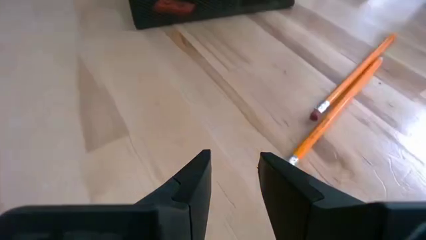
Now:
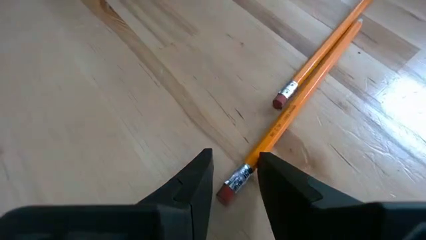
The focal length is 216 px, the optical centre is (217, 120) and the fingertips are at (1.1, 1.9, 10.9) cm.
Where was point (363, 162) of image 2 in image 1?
[380, 165]
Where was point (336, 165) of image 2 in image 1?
[360, 164]
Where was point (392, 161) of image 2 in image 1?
[405, 165]
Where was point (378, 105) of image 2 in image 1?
[394, 124]
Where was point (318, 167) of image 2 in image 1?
[346, 165]
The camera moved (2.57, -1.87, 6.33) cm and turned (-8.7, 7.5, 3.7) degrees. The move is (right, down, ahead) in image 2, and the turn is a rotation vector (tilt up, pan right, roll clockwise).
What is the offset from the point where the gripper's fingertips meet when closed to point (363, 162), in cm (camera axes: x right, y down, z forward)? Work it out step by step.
Same point in image 1: (380, 165)
Lens distortion: small
With the camera's turn undone = (380, 165) rotated by (8.7, -7.5, -3.7) degrees = (339, 121)
Parallax in y = 121 − 162 = -41 px
Pixels from centre = 121 − 120 = 1 px
Depth = (focal length × move down − pixels from centre × move ahead) ÷ parallax = (216 × (-1.87) − 1 × 6.33) ÷ (-41) = (-403.92 − 6.33) ÷ (-41) = -410.25 ÷ (-41) = 10.0 cm
Right of the camera = (x − centre x) × depth ÷ focal length = (363 − 217) × 10.0 ÷ 216 = 6.8 cm
Down from the camera = (y − centre y) × depth ÷ focal length = (162 − 120) × 10.0 ÷ 216 = 1.9 cm
Offset = (right, down, depth) − fingertips = (6.8, 1.9, 10.0) − (1.1, 1.9, 10.9) = (5.7, 0.0, -0.9) cm
Between the fingers? no
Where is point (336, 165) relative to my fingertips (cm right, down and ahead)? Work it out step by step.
Same point in image 1: (360, 164)
Lens distortion: small
With the camera's turn undone = (360, 164) rotated by (8.7, -7.5, -3.7) degrees = (322, 121)
Parallax in y = 121 − 165 = -44 px
Pixels from centre = 121 − 120 = 1 px
Depth = (focal length × move down − pixels from centre × move ahead) ÷ parallax = (216 × (-1.87) − 1 × 6.33) ÷ (-44) = (-403.92 − 6.33) ÷ (-44) = -410.25 ÷ (-44) = 9.3 cm
Right of the camera = (x − centre x) × depth ÷ focal length = (336 − 217) × 9.3 ÷ 216 = 5.1 cm
Down from the camera = (y − centre y) × depth ÷ focal length = (165 − 120) × 9.3 ÷ 216 = 1.9 cm
Offset = (right, down, depth) − fingertips = (5.1, 1.9, 9.3) − (1.1, 1.9, 10.9) = (4.0, 0.0, -1.6) cm
Between the fingers? maybe
